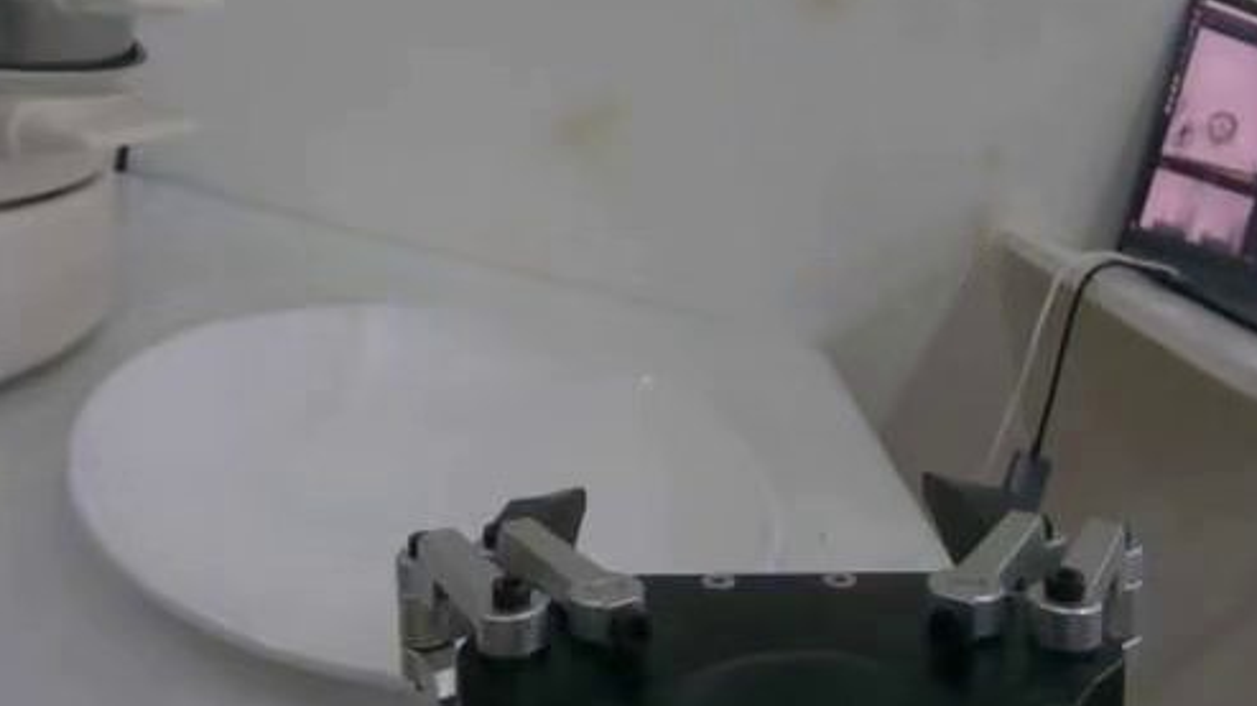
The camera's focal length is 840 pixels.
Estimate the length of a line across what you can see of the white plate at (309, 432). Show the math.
True size ≈ 29.7 cm
Opposite edges: (72, 497), (773, 497)
Apparent size = 773 - 72 = 701 px
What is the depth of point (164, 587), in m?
0.267
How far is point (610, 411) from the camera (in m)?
0.511
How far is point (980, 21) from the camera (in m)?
0.737
